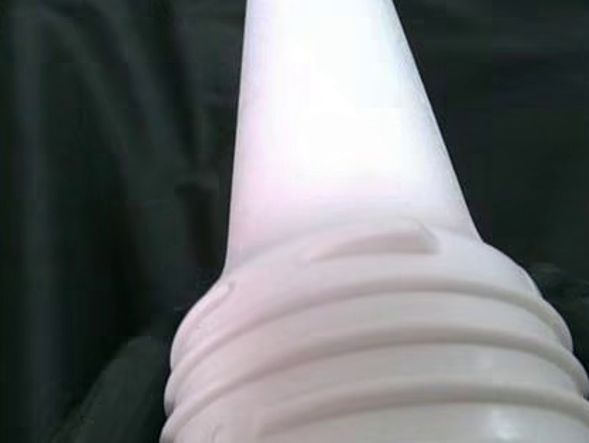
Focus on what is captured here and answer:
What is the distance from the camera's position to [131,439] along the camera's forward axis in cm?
6.1

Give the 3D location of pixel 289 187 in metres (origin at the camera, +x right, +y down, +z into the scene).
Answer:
(-0.001, -0.005, 0.085)

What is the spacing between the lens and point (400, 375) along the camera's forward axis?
0.055m

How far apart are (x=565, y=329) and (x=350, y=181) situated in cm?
3.4

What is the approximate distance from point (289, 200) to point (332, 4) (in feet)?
0.173

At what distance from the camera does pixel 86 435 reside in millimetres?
63

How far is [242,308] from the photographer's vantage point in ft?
0.206

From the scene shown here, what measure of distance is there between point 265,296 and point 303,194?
24 mm

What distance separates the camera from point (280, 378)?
57 mm

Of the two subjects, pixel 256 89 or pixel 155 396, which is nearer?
pixel 155 396

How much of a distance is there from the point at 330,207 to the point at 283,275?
0.056 ft

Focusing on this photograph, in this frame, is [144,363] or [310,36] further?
[310,36]

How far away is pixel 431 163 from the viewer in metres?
0.090

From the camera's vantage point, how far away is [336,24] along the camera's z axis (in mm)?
112

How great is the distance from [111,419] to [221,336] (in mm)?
17

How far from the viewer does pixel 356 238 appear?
0.202ft

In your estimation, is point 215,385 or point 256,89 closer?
point 215,385

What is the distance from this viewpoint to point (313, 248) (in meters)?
0.064

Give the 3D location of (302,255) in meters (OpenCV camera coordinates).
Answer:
(0.001, 0.004, 0.064)

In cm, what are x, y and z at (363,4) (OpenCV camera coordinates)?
(1.4, -4.4, 11.9)
